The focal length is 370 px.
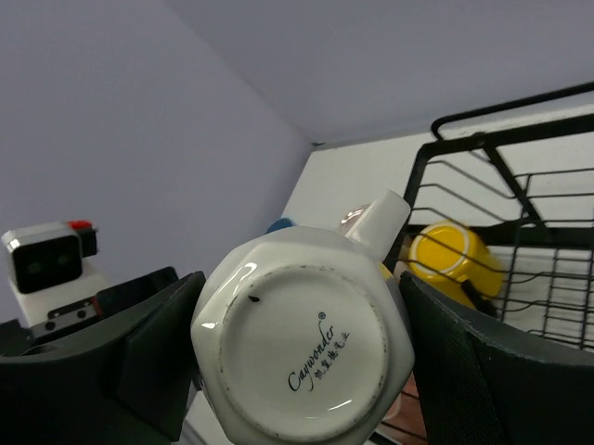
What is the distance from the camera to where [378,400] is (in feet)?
0.334

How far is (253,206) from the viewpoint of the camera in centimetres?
91.5

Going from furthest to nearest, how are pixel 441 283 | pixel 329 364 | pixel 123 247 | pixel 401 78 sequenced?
pixel 123 247 > pixel 401 78 > pixel 441 283 > pixel 329 364

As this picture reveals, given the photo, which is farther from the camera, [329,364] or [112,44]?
[112,44]

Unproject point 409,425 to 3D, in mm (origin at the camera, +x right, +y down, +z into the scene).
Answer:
(105, 196, 361)

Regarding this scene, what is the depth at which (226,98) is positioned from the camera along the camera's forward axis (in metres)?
0.854

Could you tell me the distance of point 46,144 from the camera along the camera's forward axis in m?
0.636

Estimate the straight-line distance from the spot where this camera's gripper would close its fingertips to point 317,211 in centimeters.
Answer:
68.4

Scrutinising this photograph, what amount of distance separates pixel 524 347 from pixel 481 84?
0.642 m

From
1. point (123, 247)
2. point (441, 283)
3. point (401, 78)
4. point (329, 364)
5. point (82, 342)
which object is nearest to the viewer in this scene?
point (82, 342)

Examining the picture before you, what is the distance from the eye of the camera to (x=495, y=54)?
0.544 meters

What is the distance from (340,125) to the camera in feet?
2.878

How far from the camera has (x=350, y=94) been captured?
762mm

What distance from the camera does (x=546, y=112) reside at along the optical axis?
1.831 feet

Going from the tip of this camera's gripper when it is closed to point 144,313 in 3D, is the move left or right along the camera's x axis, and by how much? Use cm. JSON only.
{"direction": "left", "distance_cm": 4.2}

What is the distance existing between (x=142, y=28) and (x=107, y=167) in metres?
0.292

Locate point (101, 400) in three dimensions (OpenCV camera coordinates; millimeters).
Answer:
(-42, 35, 74)

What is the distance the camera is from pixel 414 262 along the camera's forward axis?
1.456ft

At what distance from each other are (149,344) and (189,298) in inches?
1.23

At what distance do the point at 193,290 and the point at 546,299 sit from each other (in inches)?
17.06

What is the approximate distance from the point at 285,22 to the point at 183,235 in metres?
0.477

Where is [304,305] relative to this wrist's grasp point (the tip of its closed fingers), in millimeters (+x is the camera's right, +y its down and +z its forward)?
(2, 4, -46)

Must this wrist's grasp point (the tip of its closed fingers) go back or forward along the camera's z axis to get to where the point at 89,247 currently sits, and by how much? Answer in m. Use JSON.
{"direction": "forward", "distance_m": 0.129}

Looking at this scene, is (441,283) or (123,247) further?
(123,247)

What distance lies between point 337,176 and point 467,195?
0.334 metres

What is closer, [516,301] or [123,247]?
[516,301]

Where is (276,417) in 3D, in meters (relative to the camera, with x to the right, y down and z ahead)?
(-0.008, 0.050, 0.097)
